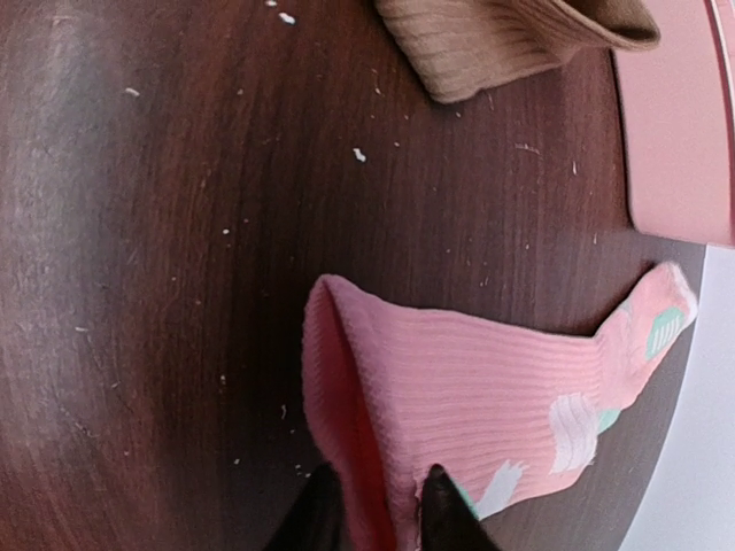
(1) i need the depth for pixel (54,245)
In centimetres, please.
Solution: about 7.8 centimetres
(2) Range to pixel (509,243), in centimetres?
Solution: about 16.3 centimetres
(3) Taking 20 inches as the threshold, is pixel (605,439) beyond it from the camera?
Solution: no
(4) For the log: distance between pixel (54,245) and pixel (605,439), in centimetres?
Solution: about 37.3 centimetres
